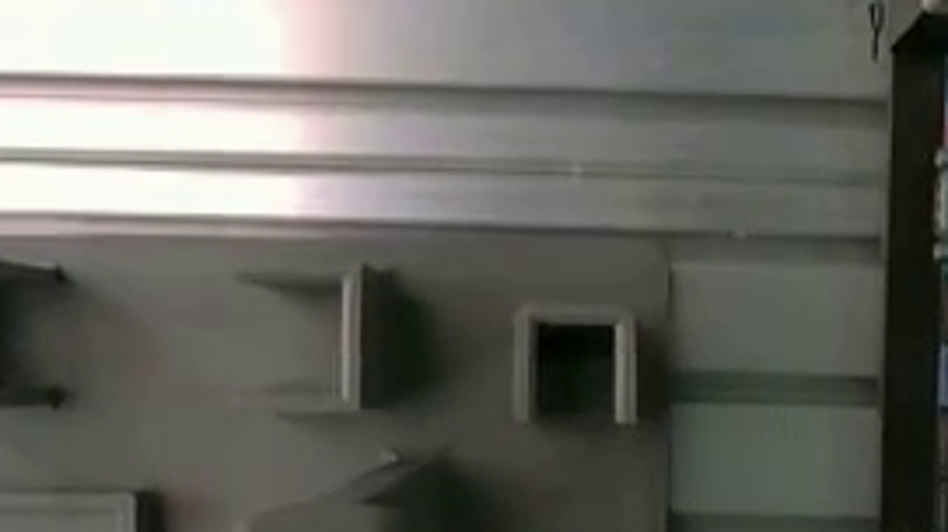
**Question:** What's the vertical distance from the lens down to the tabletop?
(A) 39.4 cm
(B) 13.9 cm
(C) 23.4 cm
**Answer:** (A) 39.4 cm

